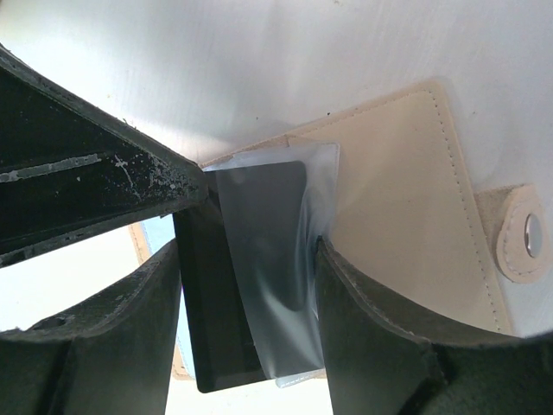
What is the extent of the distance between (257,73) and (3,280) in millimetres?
269

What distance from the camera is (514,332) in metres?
0.13

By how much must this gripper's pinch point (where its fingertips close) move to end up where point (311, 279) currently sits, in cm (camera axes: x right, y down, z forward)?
(2.4, 1.0, -0.7)

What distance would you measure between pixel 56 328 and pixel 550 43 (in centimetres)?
14.7

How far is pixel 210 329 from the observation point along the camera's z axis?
0.14 metres

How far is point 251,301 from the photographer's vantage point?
0.453 ft

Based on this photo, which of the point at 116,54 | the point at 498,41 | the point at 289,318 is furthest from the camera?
the point at 116,54

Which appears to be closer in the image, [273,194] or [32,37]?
[273,194]

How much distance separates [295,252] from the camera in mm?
140

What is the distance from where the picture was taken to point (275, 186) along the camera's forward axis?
14.0cm

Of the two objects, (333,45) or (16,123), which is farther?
(333,45)

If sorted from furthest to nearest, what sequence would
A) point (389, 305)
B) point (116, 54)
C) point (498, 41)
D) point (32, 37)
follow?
point (32, 37) → point (116, 54) → point (498, 41) → point (389, 305)

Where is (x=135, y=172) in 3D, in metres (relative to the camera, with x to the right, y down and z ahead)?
(-0.046, -0.011, 0.120)

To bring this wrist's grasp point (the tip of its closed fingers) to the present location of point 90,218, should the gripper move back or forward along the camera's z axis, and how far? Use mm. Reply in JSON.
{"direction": "back", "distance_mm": 34}

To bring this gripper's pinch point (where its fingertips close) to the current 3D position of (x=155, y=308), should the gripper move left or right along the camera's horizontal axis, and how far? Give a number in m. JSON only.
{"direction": "left", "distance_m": 0.021}

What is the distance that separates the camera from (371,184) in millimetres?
141

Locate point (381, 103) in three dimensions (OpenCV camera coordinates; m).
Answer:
(0.037, -0.037, 0.136)

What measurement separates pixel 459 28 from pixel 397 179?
0.171 feet

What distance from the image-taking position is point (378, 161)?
0.456 ft

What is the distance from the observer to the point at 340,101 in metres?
0.14

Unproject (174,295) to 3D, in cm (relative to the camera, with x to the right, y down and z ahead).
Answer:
(-3.4, 2.9, 12.0)

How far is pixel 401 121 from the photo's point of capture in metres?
0.13

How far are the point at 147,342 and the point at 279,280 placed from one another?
0.06 m

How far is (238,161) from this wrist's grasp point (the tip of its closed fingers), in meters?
0.04

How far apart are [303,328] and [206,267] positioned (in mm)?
43

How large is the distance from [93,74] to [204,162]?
0.09m

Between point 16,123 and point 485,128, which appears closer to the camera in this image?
point 16,123
